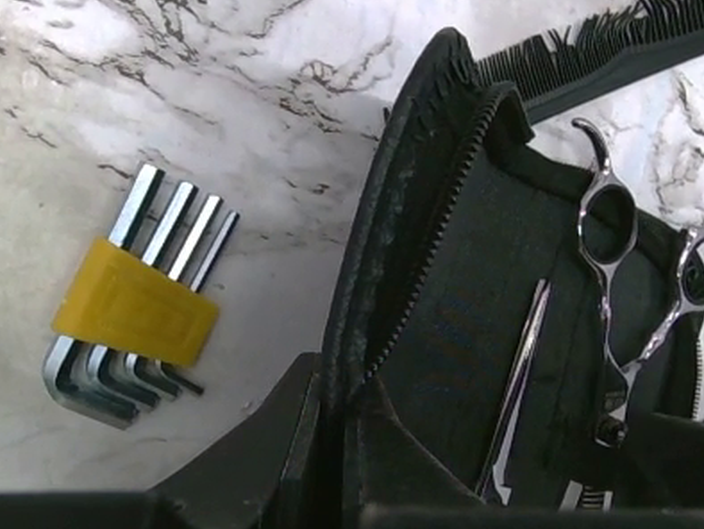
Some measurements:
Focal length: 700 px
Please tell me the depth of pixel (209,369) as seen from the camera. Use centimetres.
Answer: 17.7
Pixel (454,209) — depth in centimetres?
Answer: 19.2
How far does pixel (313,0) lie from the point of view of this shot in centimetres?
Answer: 17.7
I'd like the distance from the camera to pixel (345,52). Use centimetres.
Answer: 18.2
